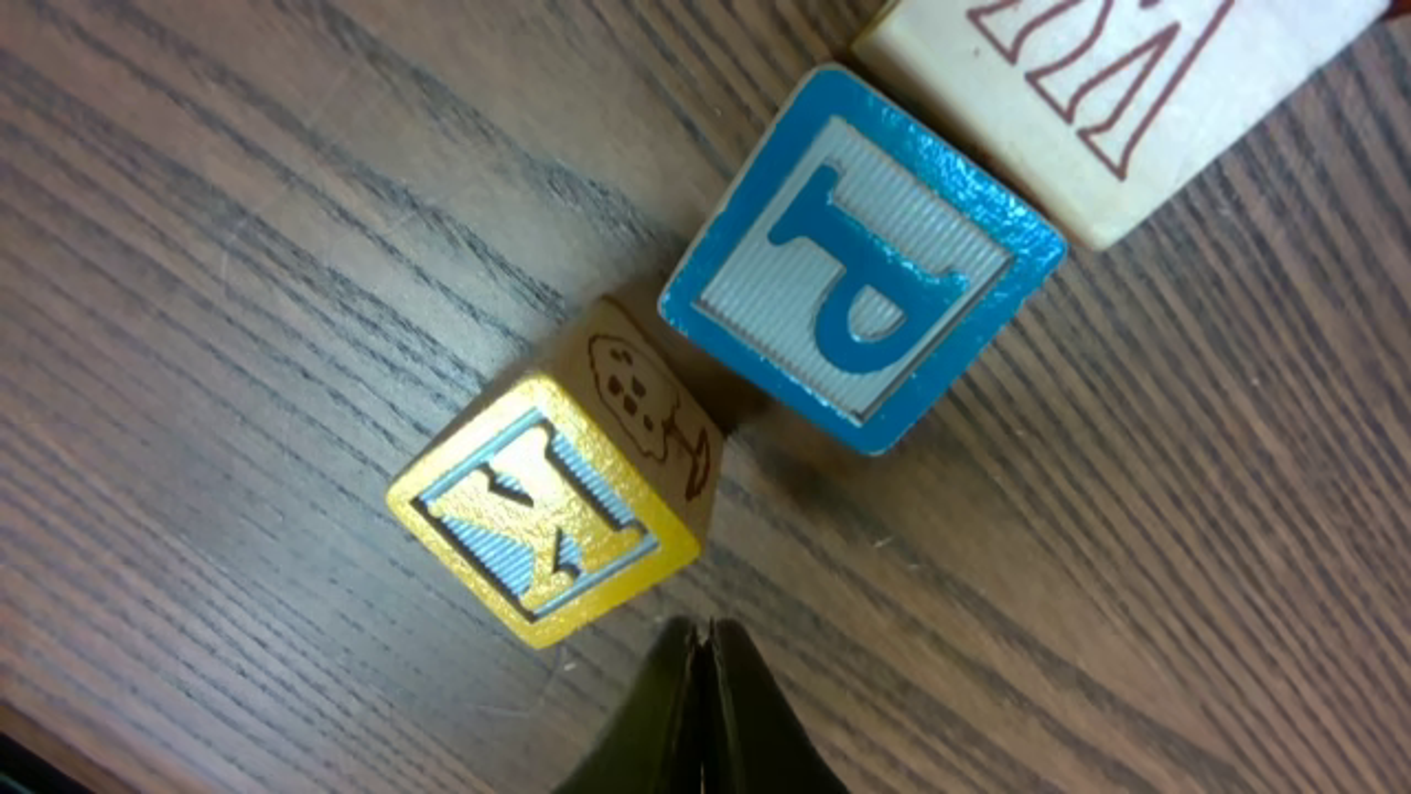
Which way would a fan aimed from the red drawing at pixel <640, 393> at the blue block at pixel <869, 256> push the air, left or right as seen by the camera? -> right
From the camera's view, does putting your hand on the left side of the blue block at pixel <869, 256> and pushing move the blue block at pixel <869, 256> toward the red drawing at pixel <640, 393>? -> no
